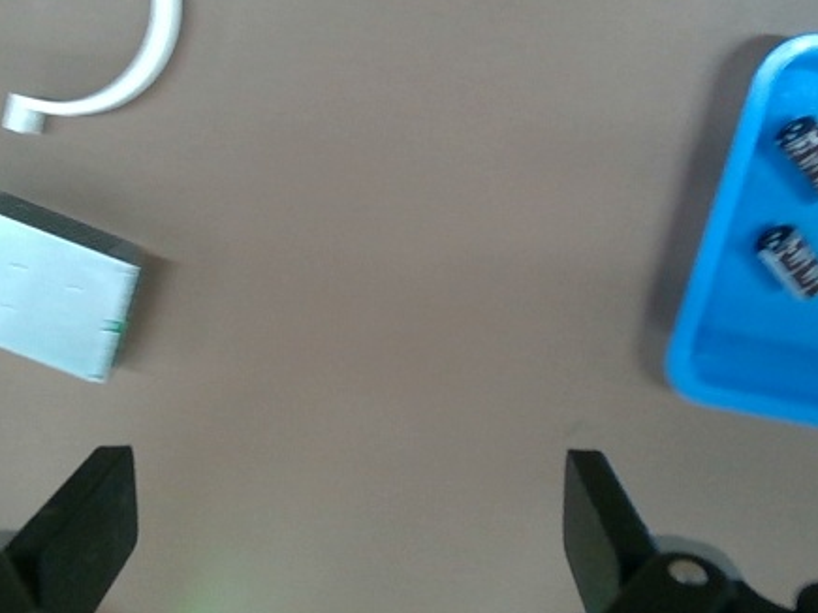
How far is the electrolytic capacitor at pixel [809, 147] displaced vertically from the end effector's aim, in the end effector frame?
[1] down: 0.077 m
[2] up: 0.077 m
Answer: [2] up: 0.077 m
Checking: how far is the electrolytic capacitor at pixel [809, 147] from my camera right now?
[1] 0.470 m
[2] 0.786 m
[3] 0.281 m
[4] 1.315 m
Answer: [1] 0.470 m
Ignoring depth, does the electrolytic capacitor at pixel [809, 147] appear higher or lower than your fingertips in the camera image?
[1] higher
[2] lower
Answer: [1] higher
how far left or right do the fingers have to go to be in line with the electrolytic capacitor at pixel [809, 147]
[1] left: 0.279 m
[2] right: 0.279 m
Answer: [2] right: 0.279 m
